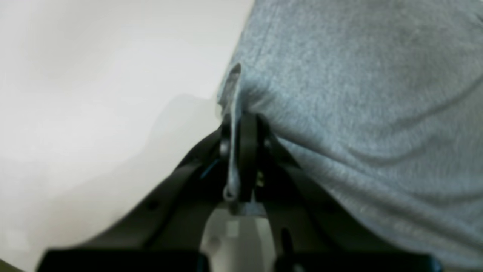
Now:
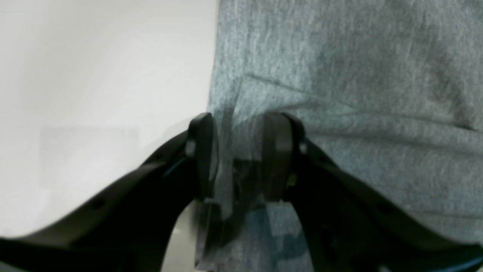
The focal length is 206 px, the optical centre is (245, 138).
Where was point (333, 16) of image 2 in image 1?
out of view
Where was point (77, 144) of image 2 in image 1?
out of view
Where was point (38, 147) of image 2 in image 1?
out of view
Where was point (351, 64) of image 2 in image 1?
out of view
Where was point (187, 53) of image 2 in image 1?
out of view
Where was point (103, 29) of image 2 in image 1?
out of view
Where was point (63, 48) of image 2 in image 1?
out of view
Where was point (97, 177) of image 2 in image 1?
out of view
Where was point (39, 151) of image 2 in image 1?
out of view
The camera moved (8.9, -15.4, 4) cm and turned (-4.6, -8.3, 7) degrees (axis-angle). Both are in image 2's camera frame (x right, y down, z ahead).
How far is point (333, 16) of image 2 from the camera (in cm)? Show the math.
Same point in image 1: out of view, so can't triangulate
Depth ~ 11.4 cm
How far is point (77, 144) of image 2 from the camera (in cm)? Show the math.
Same point in image 1: out of view, so can't triangulate
Depth ~ 11.2 cm
